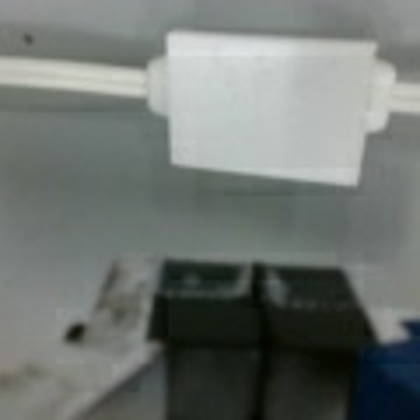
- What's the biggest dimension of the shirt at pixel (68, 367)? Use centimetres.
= shirt not visible
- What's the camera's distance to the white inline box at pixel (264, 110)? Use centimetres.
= 11.5
